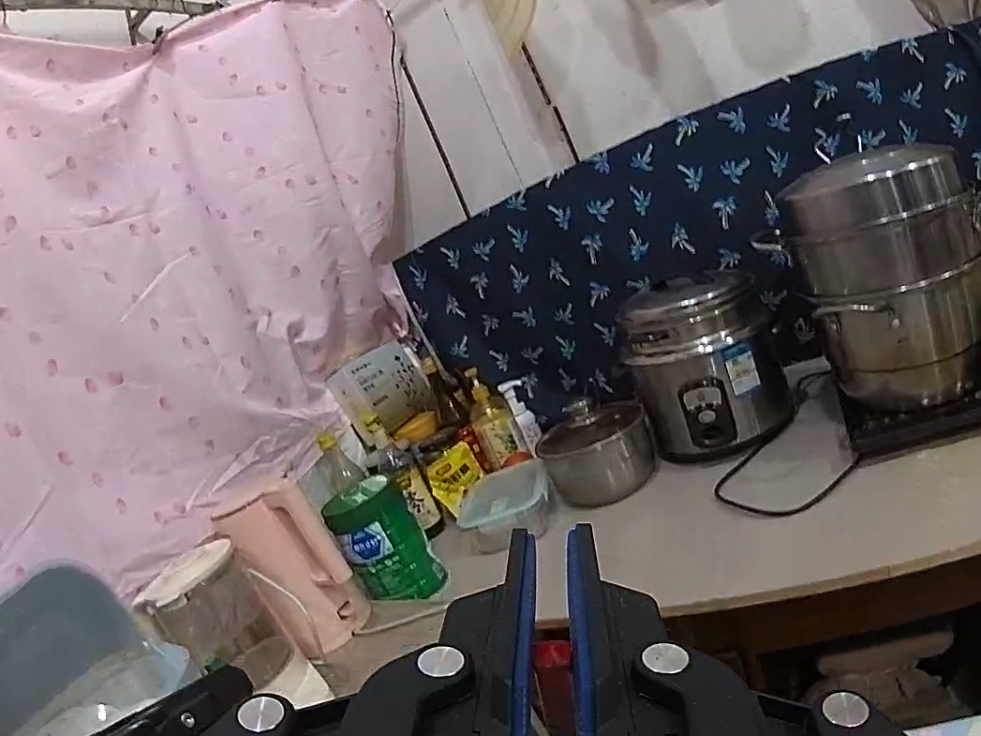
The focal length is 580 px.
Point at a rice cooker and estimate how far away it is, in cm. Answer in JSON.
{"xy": [697, 347], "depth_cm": 82.0}
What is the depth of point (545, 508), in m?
0.886
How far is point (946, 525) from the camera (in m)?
0.507
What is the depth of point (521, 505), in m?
0.864
